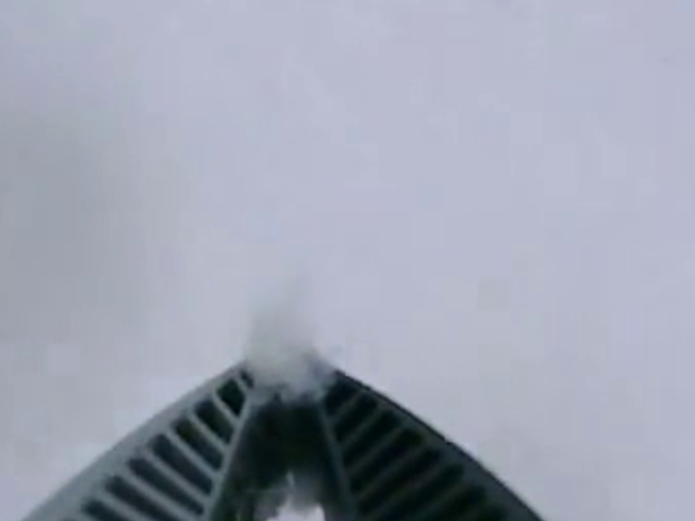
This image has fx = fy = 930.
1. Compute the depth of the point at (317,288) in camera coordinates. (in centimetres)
18.5 centimetres
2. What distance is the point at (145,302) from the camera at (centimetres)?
17.7 centimetres
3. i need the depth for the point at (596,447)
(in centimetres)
19.4 centimetres
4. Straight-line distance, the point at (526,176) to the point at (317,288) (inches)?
2.1 inches
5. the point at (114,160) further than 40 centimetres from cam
Nope
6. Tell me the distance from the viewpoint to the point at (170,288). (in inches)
7.0 inches
